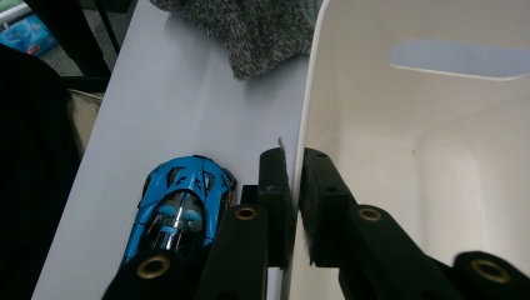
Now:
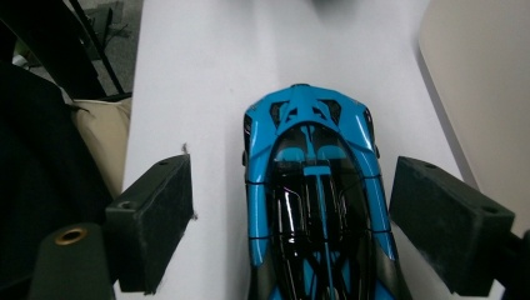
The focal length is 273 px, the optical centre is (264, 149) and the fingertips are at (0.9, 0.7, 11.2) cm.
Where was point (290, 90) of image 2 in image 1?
[190, 159]
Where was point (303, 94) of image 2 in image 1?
[195, 165]
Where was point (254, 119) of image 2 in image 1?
[152, 179]
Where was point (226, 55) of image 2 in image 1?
[168, 110]
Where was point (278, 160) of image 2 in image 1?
[159, 211]
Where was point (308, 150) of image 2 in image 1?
[179, 210]
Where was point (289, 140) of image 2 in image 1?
[170, 200]
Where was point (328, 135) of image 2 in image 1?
[196, 202]
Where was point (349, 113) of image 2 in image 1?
[216, 189]
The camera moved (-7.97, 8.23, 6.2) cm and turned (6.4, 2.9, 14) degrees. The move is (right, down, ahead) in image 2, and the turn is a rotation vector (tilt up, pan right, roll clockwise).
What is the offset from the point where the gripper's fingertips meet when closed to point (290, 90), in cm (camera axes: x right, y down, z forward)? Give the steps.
Same point in image 1: (190, 159)
Lens distortion: small
Corrected for the turn = (190, 159) rotated by (-6.4, -2.9, -14) degrees = (182, 210)
Disparity in y = 210 - 90 = 120 px
Pixels from centre = 210 - 149 = 61 px
Depth = (focal length * move down - pixels from centre * move ahead) / disparity = (273 * 8.23 - 61 * 6.2) / 120 = (2246.79 - 378.2) / 120 = 1868.59 / 120 = 15.6 cm
Right of the camera = (x - centre x) * depth / focal length = (290 - 264) * 15.6 / 273 = 1.5 cm
Down from the camera = (y - centre y) * depth / focal length = (90 - 149) * 15.6 / 273 = -3.4 cm
From the fingertips = (right, down, depth) - fingertips = (1.5, -3.4, 15.6) - (0.9, 0.7, 11.2) = (0.6, -4.1, 4.4) cm
Would closing now pinch that exact spot? no
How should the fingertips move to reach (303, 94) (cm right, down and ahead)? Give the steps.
Same point in image 1: (195, 165)
Lens distortion: small
Corrected for the turn = (195, 165) rotated by (-6.4, -2.9, -14) degrees = (189, 215)
Disparity in y = 215 - 94 = 121 px
Pixels from centre = 215 - 149 = 66 px
Depth = (focal length * move down - pixels from centre * move ahead) / disparity = (273 * 8.23 - 66 * 6.2) / 121 = (2246.79 - 409.2) / 121 = 1837.59 / 121 = 15.2 cm
Right of the camera = (x - centre x) * depth / focal length = (303 - 264) * 15.2 / 273 = 2.2 cm
Down from the camera = (y - centre y) * depth / focal length = (94 - 149) * 15.2 / 273 = -3.1 cm
From the fingertips = (right, down, depth) - fingertips = (2.2, -3.1, 15.2) - (0.9, 0.7, 11.2) = (1.3, -3.8, 4.0) cm
Would closing now pinch that exact spot? no
